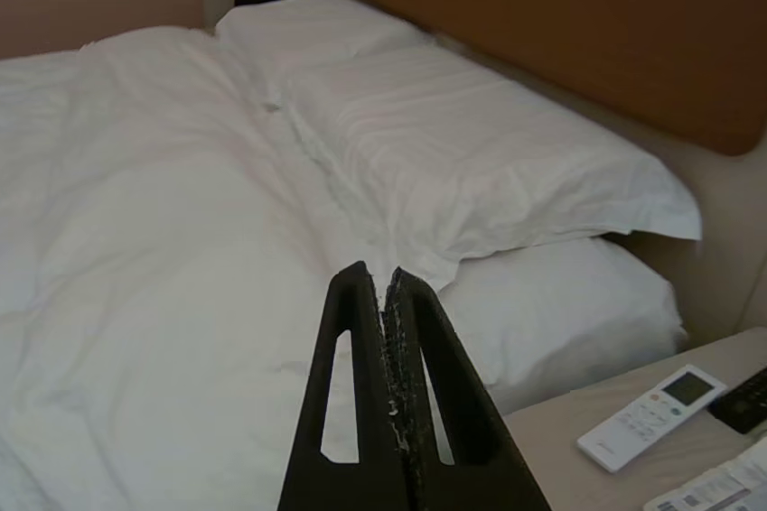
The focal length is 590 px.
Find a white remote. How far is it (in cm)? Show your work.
Location: (617, 440)
Endpoints: (638, 397), (665, 434)
Size in the image = sqrt((665 - 638)^2 + (434 - 397)^2) = 46 px
Physical size ≈ 4.7 cm
Distance from the camera = focal length * physical size / size in the image = 590 * 4.7 / 46 = 60.3 cm
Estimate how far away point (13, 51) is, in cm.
232.8
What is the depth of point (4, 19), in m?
2.260
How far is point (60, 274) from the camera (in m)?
0.747
